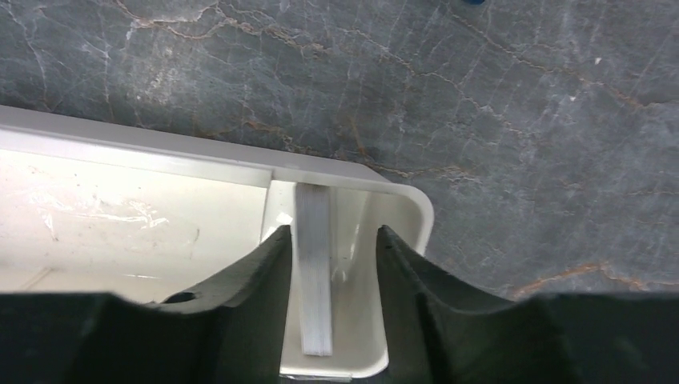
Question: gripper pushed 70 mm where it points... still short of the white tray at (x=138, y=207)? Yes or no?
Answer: no

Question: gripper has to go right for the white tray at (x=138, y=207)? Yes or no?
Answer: no

